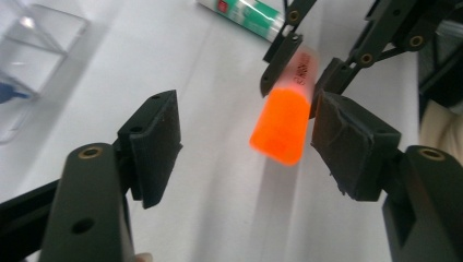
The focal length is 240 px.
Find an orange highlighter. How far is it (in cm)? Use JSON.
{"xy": [276, 139], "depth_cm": 11.1}
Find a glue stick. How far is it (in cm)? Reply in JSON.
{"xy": [249, 13], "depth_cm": 20.4}
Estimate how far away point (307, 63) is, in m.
0.157
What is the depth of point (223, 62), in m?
0.209
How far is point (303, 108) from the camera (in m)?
0.124
